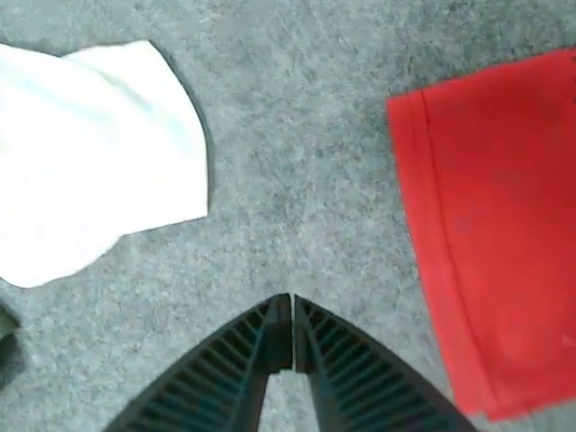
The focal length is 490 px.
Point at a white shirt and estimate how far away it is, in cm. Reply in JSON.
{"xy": [83, 159], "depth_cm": 24.1}
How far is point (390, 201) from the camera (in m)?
0.229
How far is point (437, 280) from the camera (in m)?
0.217
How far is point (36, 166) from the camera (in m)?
0.244
